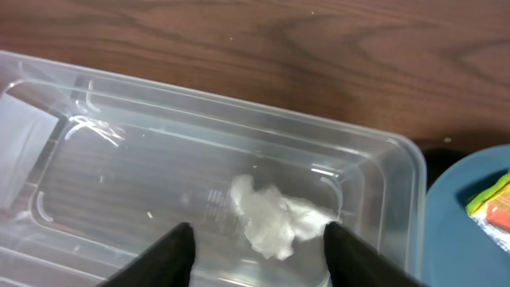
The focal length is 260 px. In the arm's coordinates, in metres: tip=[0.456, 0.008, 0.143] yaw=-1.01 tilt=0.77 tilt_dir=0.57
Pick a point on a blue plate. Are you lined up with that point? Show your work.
Blue plate: at (466, 262)
Going straight down, the gripper lands at: (257, 230)
Error right in the picture ≈ 0.181 m
Error up in the picture ≈ -0.025 m
Picture right, in the arm's axes = (cos(yaw), sin(yaw)) = (cos(-1.01), sin(-1.01)) = (0.532, -0.847)
Picture up, in the arm's axes = (-sin(yaw), cos(yaw)) = (0.847, 0.532)
Move = error right * picture right + error up * picture up = 0.181 * (0.532, -0.847) + (-0.025) * (0.847, 0.532) = (0.075, -0.167) m
Target = tip + move = (0.456, 0.008) + (0.075, -0.167) = (0.531, -0.159) m
Distance to move = sqrt(0.075^2 + (-0.167)^2) = 0.183 m
Lined up (within 0.02 m)? 0.183 >= 0.02, so no
